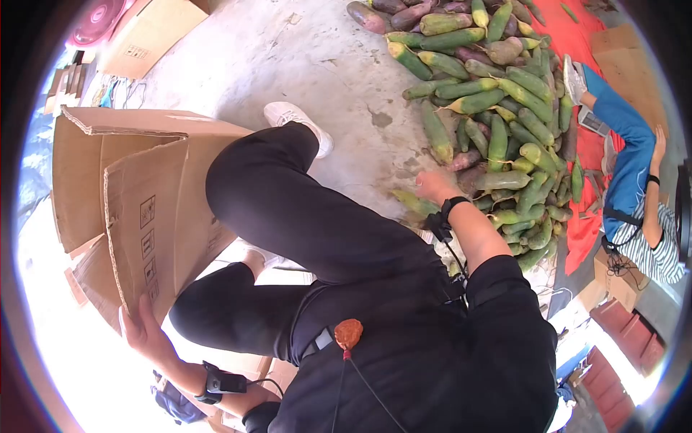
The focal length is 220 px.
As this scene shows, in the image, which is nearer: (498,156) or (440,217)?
(440,217)

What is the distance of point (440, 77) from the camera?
1.836 feet

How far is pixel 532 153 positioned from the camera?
1.456ft

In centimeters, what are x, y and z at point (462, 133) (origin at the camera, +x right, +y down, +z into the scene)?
(31.7, -24.7, 58.0)

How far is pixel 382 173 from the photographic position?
656mm

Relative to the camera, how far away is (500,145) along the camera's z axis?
504 millimetres

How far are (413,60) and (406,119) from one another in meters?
0.188

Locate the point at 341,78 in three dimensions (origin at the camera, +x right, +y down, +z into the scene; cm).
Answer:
(-4.6, -41.3, 57.4)

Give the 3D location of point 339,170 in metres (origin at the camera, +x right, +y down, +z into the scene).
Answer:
(-0.053, -0.137, 0.654)

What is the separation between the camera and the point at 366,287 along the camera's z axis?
12.66 inches

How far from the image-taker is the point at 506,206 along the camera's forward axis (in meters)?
0.609

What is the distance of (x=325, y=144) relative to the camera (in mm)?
581

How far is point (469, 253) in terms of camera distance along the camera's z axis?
1.080ft

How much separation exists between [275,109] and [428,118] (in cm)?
44.0

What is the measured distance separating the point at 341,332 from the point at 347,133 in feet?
1.788

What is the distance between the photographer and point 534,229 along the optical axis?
59.7 cm

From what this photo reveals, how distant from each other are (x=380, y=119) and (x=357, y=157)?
0.445 feet

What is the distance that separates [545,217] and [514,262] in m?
0.630

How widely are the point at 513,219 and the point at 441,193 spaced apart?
31.0 cm
